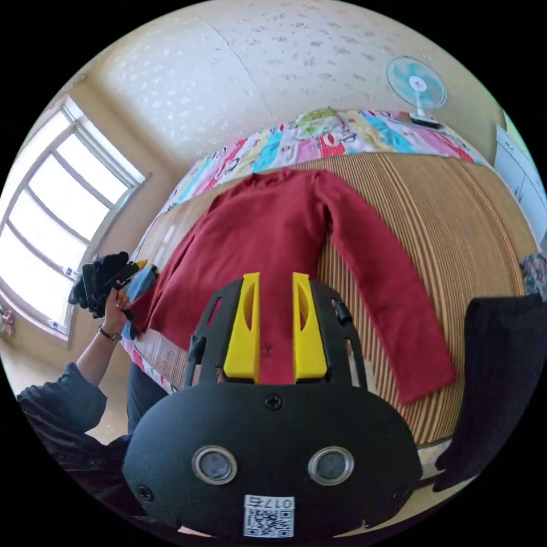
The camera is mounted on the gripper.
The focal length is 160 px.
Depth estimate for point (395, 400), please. Roughly 15.4 centimeters.
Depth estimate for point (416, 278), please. Roughly 21.4 centimeters.
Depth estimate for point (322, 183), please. Roughly 38.3 centimeters.
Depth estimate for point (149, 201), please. Roughly 110.4 centimeters.
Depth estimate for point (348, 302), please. Roughly 25.1 centimeters.
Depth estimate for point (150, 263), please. Roughly 63.4 centimeters.
